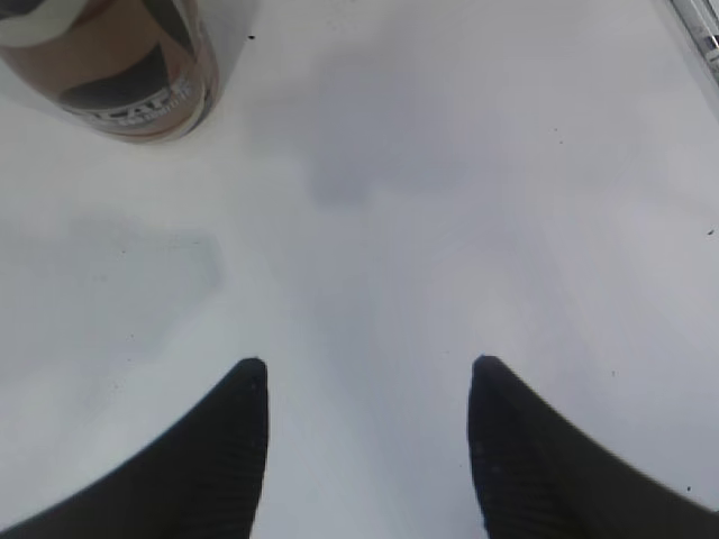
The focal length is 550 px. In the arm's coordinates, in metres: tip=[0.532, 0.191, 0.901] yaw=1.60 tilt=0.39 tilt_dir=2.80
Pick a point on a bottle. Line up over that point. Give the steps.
Bottle: pixel (128, 66)
Where the gripper would land: (325, 321)
Gap right in the image ≈ -0.060 m
Gap up in the image ≈ 0.080 m
Image right, in the arm's axes = (cos(yaw), sin(yaw)) = (cos(1.60), sin(1.60)) = (-0.029, 1.000)
Image up, in the arm's axes = (-sin(yaw), cos(yaw)) = (-1.000, -0.029)
Move = gap right · image right + gap up · image up = -0.060 · (-0.029, 1.000) + 0.080 · (-1.000, -0.029) = (-0.078, -0.062) m
Goal = tip + move = (0.532, 0.191) + (-0.078, -0.062) = (0.454, 0.129) m
Distance to move = √((-0.078)² + (-0.062)²) = 0.100 m
Lined up before moving (within 0.02 m)? 0.100 ≥ 0.02, so no
